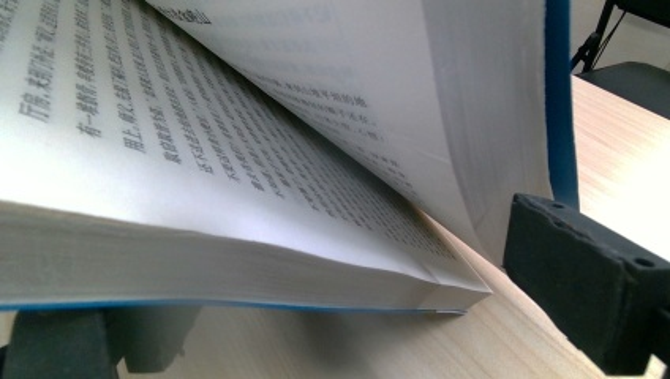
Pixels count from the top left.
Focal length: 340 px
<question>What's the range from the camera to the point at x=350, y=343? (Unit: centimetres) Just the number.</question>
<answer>16.3</answer>
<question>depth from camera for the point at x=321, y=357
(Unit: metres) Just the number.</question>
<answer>0.157</answer>
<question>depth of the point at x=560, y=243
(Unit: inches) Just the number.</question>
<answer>2.9</answer>
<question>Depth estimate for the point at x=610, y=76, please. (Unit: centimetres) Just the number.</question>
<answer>101.1</answer>
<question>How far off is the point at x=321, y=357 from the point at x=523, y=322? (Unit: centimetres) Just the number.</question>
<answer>10.8</answer>
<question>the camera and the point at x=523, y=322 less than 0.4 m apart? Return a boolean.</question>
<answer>true</answer>
